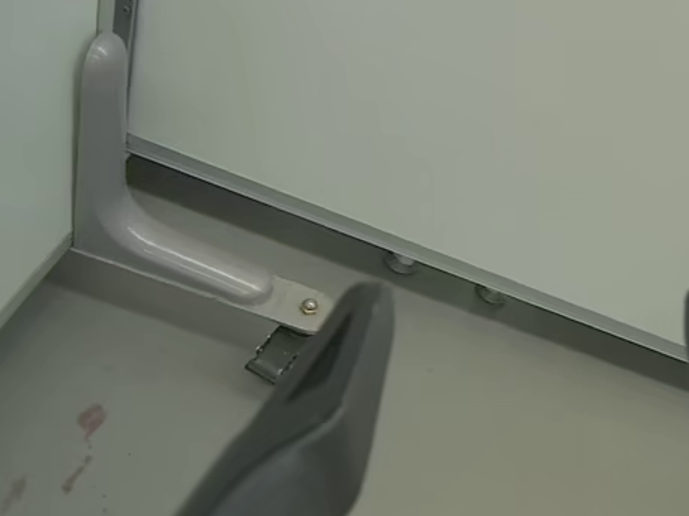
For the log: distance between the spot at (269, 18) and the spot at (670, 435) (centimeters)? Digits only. 56.4
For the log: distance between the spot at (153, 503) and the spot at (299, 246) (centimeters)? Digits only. 30.0
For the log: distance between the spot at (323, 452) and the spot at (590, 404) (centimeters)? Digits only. 70.7
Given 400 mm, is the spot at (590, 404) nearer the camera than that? no
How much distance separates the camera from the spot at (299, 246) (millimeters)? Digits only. 780
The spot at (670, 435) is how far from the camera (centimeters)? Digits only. 72.5
